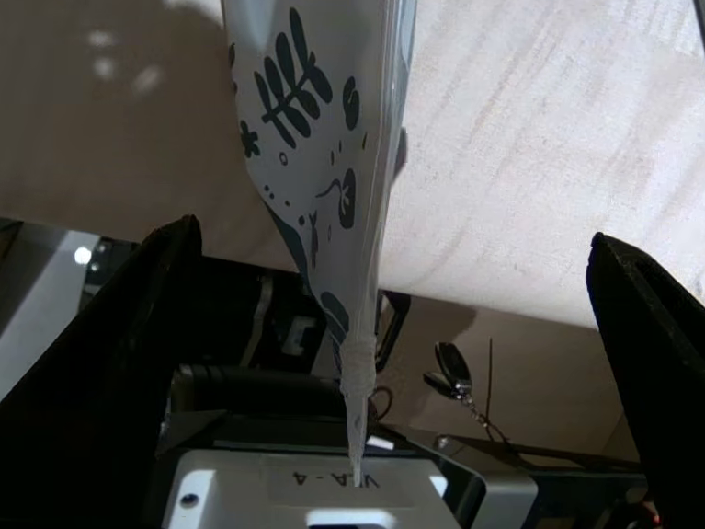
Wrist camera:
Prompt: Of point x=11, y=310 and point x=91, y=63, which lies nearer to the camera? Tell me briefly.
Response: The nearer to the camera, of point x=11, y=310 and point x=91, y=63, is point x=91, y=63.

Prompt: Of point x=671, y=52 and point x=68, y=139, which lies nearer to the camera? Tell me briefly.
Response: The nearer to the camera, of point x=671, y=52 and point x=68, y=139, is point x=68, y=139.

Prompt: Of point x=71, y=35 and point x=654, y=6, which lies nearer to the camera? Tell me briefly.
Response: The nearer to the camera, of point x=71, y=35 and point x=654, y=6, is point x=71, y=35.

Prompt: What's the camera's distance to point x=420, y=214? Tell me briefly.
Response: Point x=420, y=214 has a depth from the camera of 8.8 inches.

